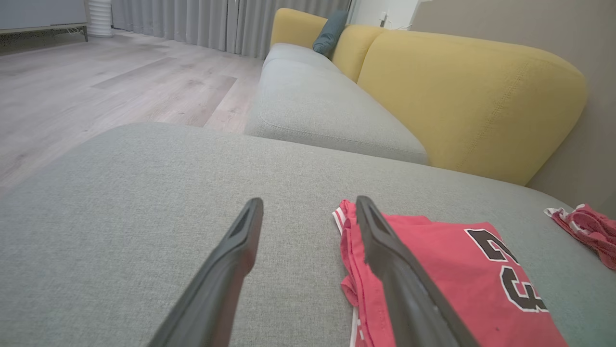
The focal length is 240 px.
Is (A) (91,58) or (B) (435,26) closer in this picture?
(B) (435,26)

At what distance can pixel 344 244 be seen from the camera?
0.758ft

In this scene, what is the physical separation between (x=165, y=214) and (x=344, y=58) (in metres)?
2.021

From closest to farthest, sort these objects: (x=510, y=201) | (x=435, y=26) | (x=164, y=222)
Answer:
(x=164, y=222)
(x=510, y=201)
(x=435, y=26)

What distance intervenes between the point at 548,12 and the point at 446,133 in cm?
59.5

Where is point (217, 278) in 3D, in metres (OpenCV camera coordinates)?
(-0.025, 0.027, 0.066)

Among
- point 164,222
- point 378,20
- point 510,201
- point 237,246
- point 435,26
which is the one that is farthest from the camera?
point 378,20

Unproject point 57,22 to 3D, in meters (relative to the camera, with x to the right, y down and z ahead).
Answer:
(-2.107, -1.364, 1.813)

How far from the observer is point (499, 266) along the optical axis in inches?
8.73

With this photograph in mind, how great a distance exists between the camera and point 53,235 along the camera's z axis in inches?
7.76

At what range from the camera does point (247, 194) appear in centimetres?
28.8

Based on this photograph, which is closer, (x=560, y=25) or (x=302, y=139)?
(x=302, y=139)

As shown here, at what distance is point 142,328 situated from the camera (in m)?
0.158

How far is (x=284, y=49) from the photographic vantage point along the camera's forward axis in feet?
6.417

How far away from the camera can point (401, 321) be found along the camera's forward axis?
0.064 m

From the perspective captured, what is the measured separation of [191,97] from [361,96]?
1161 mm

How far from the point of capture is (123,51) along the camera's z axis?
215.4 centimetres

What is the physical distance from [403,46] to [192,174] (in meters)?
1.162

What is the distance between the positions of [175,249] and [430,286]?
213 mm

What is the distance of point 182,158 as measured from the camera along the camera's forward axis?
328mm

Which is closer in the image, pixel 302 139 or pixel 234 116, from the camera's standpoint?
pixel 302 139

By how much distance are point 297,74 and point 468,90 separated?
2.276ft

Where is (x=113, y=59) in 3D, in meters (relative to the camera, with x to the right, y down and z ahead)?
(-1.598, -1.026, 1.858)
